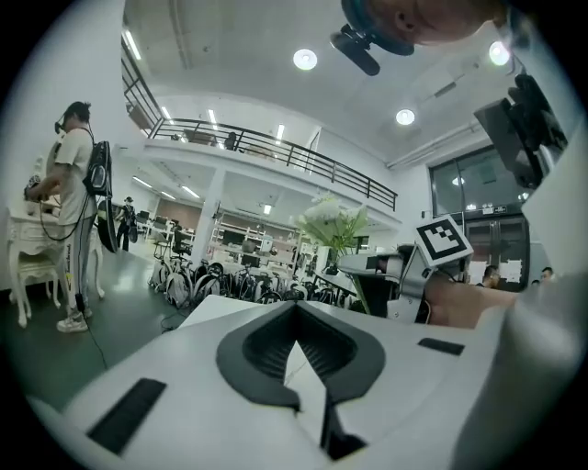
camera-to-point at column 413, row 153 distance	3.16 meters.
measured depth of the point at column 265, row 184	3.07 meters.
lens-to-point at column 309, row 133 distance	4.65 meters.
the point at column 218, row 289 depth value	1.67 meters.
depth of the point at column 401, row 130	3.26 meters.
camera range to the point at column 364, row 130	3.70 meters.
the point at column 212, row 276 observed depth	1.67 meters.
